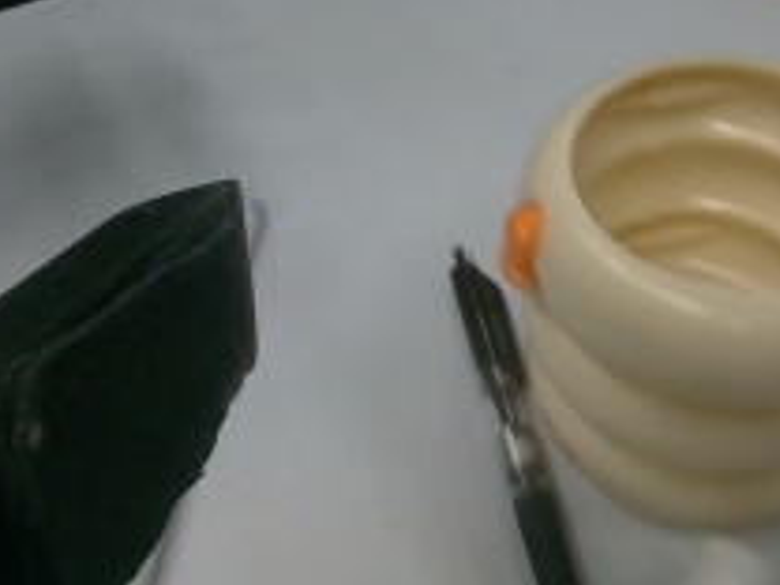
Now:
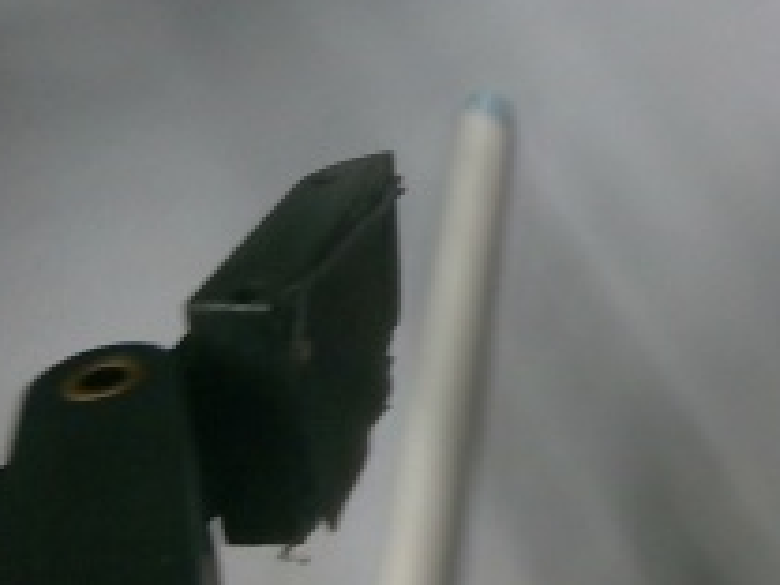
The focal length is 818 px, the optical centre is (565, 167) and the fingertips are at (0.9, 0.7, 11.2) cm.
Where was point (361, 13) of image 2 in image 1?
[171, 163]
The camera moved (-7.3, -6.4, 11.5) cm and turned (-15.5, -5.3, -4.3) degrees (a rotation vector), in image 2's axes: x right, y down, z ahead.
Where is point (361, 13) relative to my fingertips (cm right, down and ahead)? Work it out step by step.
In image 1: (171, 163)
Lens distortion: small
With the camera's turn undone = (171, 163) rotated by (15.5, 5.3, 4.3) degrees = (256, -87)
Shift in x = 256 - 361 = -105 px
Pixels from centre = 256 - 565 = -309 px
Depth = (focal length * move right - pixels from centre * move ahead) / shift = (818 * (-7.3) - (-309) * 11.5) / (-105) = (-5971.4 - (-3553.5)) / (-105) = -2417.9 / (-105) = 23.0 cm
Right of the camera = (x - centre x) * depth / focal length = (361 - 565) * 23.0 / 818 = -5.7 cm
Down from the camera = (y - centre y) * depth / focal length = (13 - 167) * 23.0 / 818 = -4.3 cm
Offset = (right, down, depth) - fingertips = (-5.7, -4.3, 23.0) - (0.9, 0.7, 11.2) = (-6.6, -5.0, 11.8) cm
Between the fingers? no
